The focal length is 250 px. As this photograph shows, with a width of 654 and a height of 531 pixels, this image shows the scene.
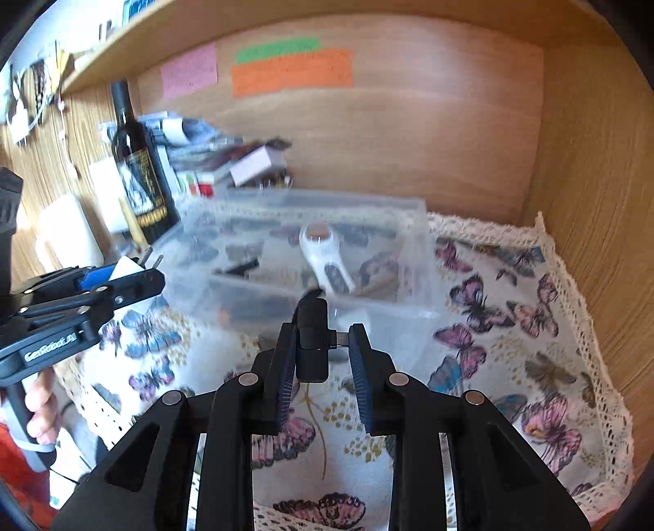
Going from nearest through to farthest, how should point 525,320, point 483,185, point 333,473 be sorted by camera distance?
point 333,473 → point 525,320 → point 483,185

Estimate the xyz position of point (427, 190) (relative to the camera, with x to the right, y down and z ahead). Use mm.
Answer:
(176, -134, 377)

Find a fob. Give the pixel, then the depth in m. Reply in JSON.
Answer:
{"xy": [313, 339], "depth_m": 0.116}

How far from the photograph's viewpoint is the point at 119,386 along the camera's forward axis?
165 millimetres

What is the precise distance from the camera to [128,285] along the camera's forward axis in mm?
122

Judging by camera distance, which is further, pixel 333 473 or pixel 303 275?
pixel 303 275

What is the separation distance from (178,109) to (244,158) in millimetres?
232

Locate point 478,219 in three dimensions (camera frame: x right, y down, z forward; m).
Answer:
(0.277, -0.092, 0.376)

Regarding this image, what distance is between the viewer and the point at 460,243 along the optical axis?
30.7 centimetres

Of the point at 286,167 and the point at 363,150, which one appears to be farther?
the point at 286,167

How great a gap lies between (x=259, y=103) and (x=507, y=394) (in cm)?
49.9

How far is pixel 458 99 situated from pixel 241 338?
420 millimetres

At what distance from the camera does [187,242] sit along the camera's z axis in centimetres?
33.4

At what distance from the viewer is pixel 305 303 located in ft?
0.428

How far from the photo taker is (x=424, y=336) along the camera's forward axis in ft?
0.498

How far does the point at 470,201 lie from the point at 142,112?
705 millimetres

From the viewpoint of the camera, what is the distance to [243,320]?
0.709 ft

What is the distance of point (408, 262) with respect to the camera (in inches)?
11.24
